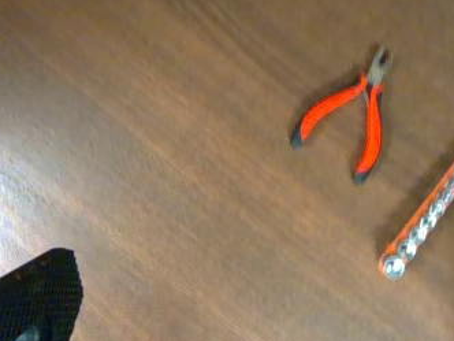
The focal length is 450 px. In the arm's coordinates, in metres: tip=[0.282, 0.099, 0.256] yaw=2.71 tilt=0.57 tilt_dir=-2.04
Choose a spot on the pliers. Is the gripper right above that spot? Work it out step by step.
Pliers: pixel (368, 86)
Spot straight below the gripper: (277, 194)
Error right in the picture ≈ 0.075 m
Error up in the picture ≈ 0.088 m
Picture right, in the arm's axes = (cos(yaw), sin(yaw)) = (cos(2.71), sin(2.71)) = (-0.908, 0.418)
Picture up, in the arm's axes = (-sin(yaw), cos(yaw)) = (-0.418, -0.908)
Move = error right * picture right + error up * picture up = 0.075 * (-0.908, 0.418) + 0.088 * (-0.418, -0.908) = (-0.105, -0.049) m
Goal = tip + move = (0.282, 0.099) + (-0.105, -0.049) = (0.177, 0.050) m
Distance to move = sqrt((-0.105)^2 + (-0.049)^2) = 0.116 m
Lined up (within 0.02 m)? 0.116 >= 0.02, so no
